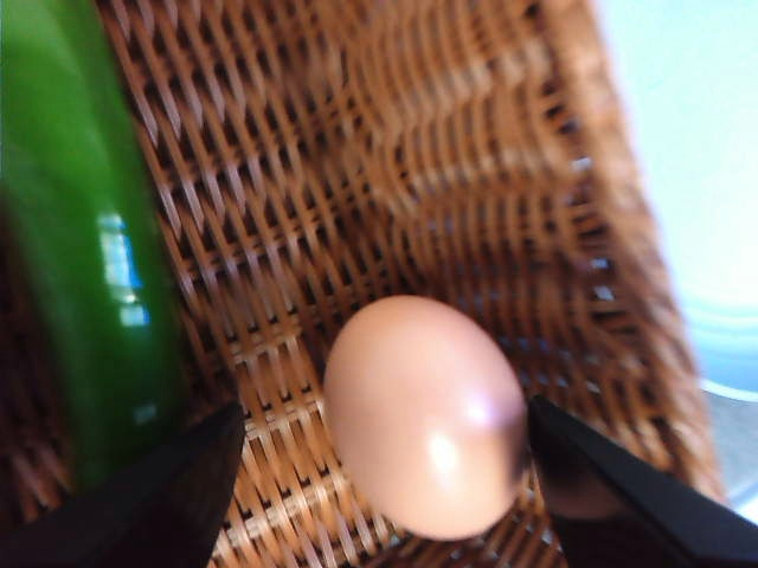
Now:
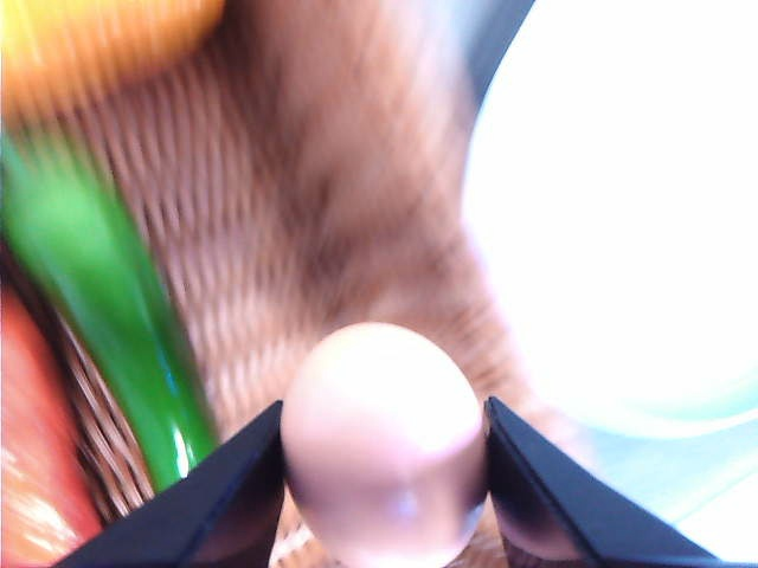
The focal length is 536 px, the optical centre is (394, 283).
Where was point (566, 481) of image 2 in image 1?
on the gripper
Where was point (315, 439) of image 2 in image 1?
moved
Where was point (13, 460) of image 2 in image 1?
out of view
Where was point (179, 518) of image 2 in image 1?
on the gripper
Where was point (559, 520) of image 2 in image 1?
on the gripper
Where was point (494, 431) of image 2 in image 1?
on the gripper
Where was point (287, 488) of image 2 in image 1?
on the gripper
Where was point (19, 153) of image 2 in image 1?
out of view
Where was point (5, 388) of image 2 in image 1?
out of view
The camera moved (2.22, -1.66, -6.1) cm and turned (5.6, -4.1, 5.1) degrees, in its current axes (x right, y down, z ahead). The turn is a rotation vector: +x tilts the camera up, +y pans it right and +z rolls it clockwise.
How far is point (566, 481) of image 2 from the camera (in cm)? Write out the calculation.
In image 1: it moves with the camera, so can't triangulate
Depth by eye ≈ 8.4 cm
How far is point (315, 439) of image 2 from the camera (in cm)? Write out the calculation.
In image 1: it moved, so can't triangulate
Depth by eye ≈ 9.3 cm
